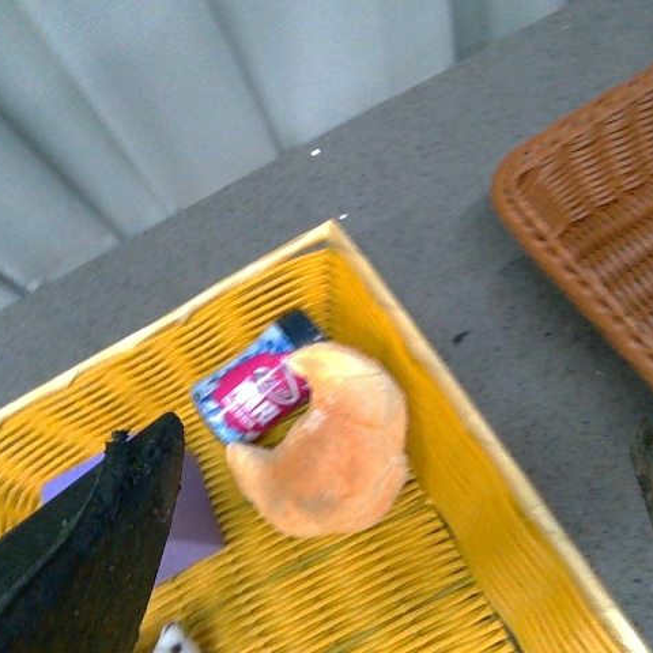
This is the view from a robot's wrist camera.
Query: The brown basket located at <645, 200> is to the right of the end effector, true?
(1) No (2) Yes
Result: (2)
Query: At what distance from the camera does the brown basket located at <645, 200> appear?
(1) 527 millimetres (2) 330 millimetres (3) 842 millimetres (4) 206 millimetres
Result: (2)
